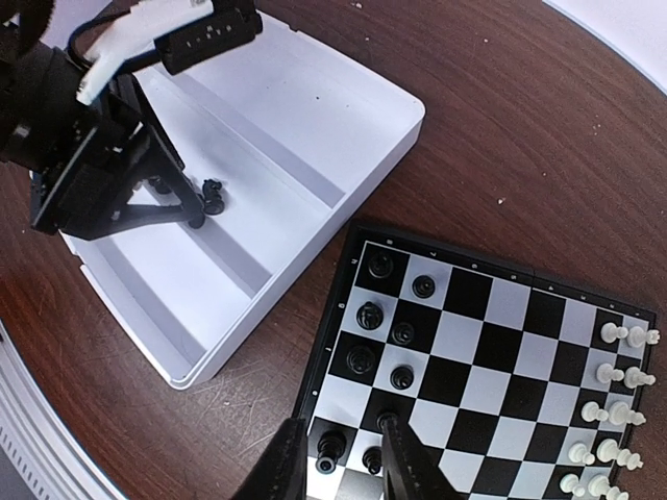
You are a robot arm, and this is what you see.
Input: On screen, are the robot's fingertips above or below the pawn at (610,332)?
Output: below
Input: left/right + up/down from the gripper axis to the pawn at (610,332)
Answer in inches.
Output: right 8.2, then down 2.3
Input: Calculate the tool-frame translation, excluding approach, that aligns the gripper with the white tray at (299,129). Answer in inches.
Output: left 1.4, then up 2.5
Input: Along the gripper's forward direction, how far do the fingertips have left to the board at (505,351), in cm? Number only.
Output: 11.3
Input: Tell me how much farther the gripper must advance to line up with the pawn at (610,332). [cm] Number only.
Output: 10.6
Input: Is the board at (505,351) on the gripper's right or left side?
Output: right
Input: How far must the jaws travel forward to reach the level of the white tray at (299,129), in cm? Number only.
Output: 23.6
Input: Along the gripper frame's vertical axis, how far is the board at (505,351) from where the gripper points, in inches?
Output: down 2.7
